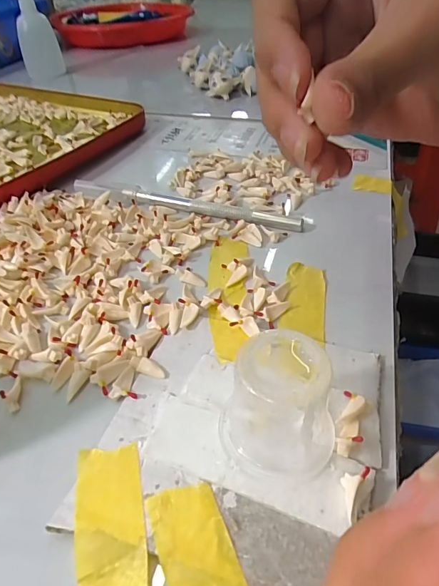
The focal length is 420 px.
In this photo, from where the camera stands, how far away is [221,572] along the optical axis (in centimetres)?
11.5

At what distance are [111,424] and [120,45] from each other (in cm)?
60.3

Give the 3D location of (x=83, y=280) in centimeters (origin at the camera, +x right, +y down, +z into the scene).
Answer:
(-6.8, -0.6, 21.1)

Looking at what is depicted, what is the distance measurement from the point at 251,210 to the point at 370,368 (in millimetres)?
125

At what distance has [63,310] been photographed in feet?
0.646

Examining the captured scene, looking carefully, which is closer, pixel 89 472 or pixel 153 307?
pixel 89 472

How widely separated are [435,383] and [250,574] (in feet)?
3.428

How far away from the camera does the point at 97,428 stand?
15.2cm

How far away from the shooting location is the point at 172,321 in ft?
0.612

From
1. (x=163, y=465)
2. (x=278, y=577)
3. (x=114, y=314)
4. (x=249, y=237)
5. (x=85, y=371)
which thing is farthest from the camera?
(x=249, y=237)

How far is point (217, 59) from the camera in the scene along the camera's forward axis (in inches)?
17.39

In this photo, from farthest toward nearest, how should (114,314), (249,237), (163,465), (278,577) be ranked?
(249,237) > (114,314) > (163,465) > (278,577)

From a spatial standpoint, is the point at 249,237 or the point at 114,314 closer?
the point at 114,314

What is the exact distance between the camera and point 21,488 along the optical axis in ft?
0.454

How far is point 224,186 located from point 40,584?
22.3 cm

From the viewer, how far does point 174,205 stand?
26.0 cm

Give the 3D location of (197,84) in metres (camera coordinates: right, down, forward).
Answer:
(-0.023, -0.219, 0.436)

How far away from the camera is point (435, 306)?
3.335 ft

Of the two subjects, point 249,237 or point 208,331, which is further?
point 249,237

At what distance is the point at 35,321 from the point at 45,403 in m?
0.047

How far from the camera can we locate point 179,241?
0.236 metres

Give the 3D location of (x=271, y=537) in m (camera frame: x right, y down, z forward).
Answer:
(0.015, 0.070, 0.121)

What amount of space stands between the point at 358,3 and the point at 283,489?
164 mm
